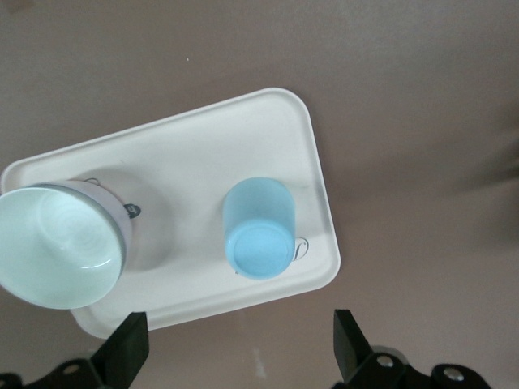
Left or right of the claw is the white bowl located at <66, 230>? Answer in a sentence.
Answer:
For the white bowl located at <66, 230>, it's left.
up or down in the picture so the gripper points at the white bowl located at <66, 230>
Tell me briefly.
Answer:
Up, in the image.
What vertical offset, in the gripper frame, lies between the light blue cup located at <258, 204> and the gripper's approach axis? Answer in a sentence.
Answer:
I'd say 5 centimeters up.
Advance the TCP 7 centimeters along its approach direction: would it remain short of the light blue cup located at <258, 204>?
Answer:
yes
